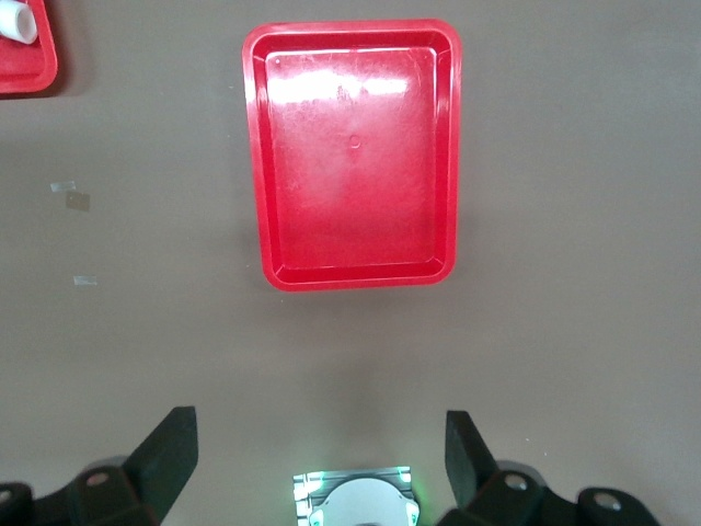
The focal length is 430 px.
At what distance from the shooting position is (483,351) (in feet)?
2.15

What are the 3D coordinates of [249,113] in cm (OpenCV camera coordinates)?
(-12.7, -18.4, 51.5)

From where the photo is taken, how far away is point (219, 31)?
0.52 m

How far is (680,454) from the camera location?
0.73 metres

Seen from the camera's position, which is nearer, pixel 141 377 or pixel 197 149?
pixel 197 149

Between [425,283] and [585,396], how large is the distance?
1.148 ft

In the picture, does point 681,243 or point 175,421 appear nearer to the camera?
point 175,421

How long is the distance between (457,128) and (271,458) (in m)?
0.58

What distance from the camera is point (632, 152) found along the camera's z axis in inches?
22.88

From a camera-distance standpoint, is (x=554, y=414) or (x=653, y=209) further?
(x=554, y=414)

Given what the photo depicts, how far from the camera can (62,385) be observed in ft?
2.09

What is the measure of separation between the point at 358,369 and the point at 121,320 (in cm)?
35.8

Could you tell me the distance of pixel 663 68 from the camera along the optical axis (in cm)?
55.2

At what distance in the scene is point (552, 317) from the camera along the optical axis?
0.64 metres

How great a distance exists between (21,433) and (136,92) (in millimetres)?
553

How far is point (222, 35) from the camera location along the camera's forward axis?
1.698 feet

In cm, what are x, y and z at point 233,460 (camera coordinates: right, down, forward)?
(-19.5, 32.0, 68.8)

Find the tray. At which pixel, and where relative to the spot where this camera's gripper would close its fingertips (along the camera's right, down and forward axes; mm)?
(351, 152), offset (8, -208, 399)
